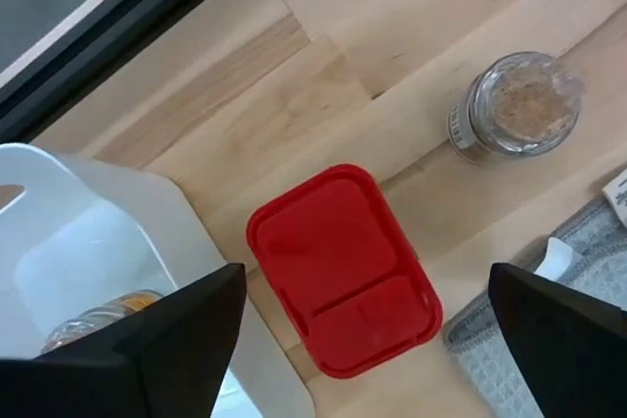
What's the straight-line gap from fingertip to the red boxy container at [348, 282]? The red boxy container sits 15mm from the gripper's fingertips.
